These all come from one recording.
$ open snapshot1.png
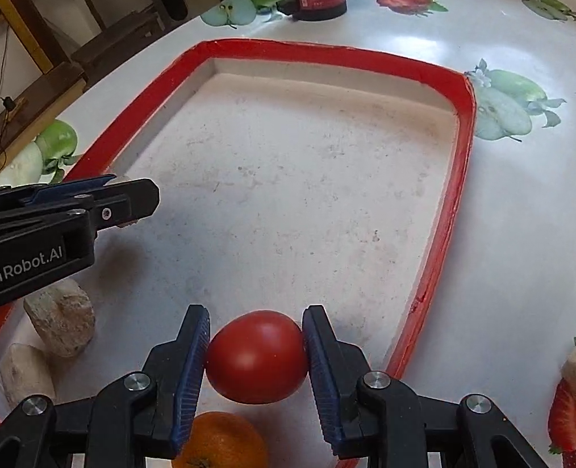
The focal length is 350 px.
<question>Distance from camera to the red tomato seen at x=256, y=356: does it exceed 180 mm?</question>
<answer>No.</answer>
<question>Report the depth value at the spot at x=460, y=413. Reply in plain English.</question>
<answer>Estimated at 68 mm.</answer>
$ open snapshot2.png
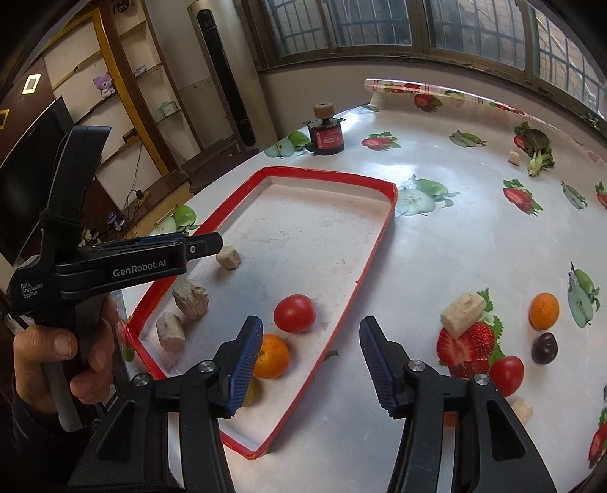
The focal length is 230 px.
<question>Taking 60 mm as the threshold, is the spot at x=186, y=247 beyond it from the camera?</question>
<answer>Yes.</answer>
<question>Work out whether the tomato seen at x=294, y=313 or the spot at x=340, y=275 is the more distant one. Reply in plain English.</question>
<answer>Looks like the spot at x=340, y=275.</answer>
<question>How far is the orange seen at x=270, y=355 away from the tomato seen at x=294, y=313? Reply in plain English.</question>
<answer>roughly 38 mm</answer>
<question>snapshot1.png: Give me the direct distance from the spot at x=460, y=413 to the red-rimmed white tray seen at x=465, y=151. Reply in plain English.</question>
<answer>It's about 117 mm.</answer>
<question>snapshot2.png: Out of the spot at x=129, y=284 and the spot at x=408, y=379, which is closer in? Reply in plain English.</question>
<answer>Pretty sure it's the spot at x=408, y=379.</answer>
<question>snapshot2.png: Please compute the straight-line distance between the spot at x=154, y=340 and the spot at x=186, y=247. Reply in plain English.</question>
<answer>Best guess: 146 mm.</answer>
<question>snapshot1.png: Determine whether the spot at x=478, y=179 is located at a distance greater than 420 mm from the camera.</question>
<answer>No.</answer>
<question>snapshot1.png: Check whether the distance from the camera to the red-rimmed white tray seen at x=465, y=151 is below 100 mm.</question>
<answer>No.</answer>
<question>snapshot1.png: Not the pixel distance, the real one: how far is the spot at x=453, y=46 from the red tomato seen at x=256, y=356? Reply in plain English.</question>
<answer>They're about 272 mm apart.</answer>
